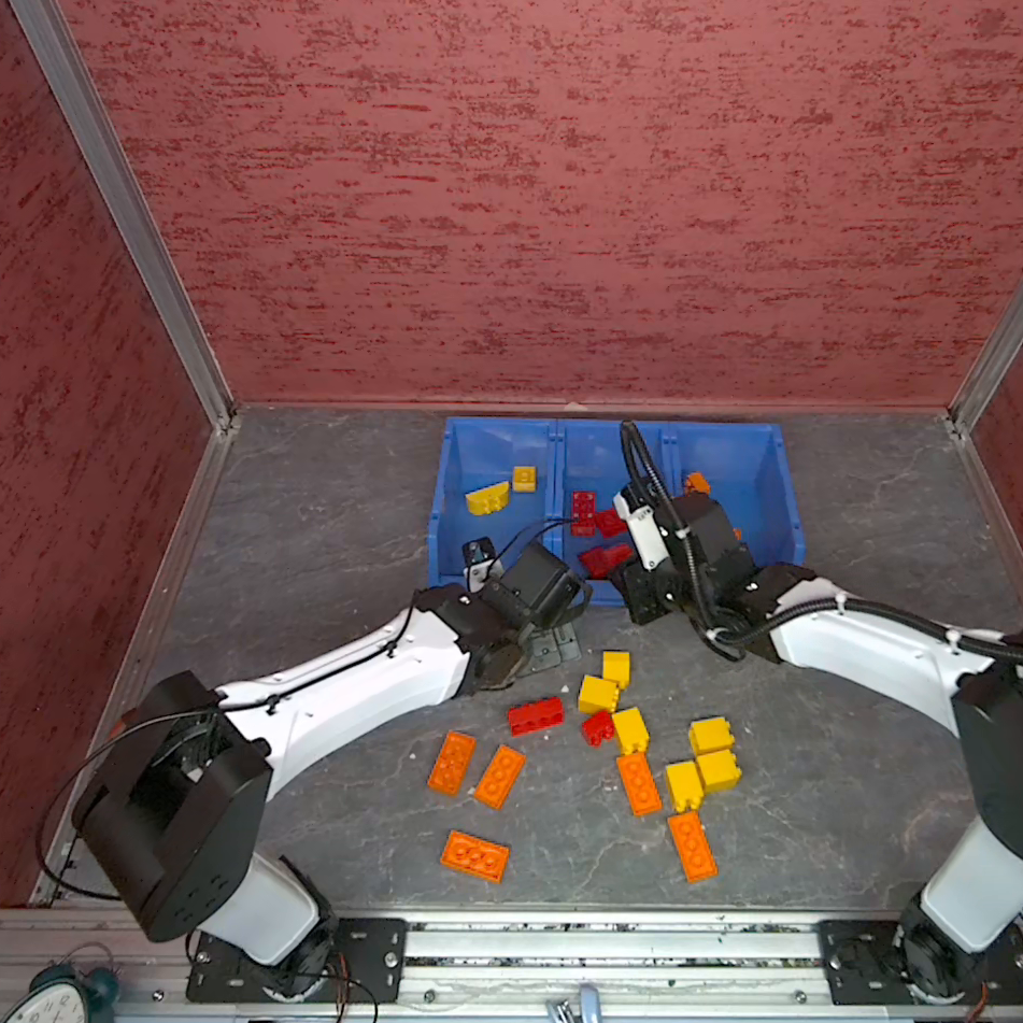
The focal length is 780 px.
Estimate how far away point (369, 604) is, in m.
1.022
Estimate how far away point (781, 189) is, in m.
0.972
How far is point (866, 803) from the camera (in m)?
0.863
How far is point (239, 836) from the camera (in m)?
0.451
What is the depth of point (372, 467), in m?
1.173
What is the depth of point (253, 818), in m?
0.451
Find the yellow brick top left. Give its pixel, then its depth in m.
(480, 502), 1.095 m
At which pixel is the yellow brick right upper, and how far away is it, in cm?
(708, 735), 88.7 cm
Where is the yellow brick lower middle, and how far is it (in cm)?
(684, 777), 85.3 cm
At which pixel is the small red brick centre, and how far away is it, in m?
(600, 727), 0.888 m
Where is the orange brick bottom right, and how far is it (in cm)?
(698, 857), 81.7 cm
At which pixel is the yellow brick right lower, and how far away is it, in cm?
(720, 770), 85.5 cm
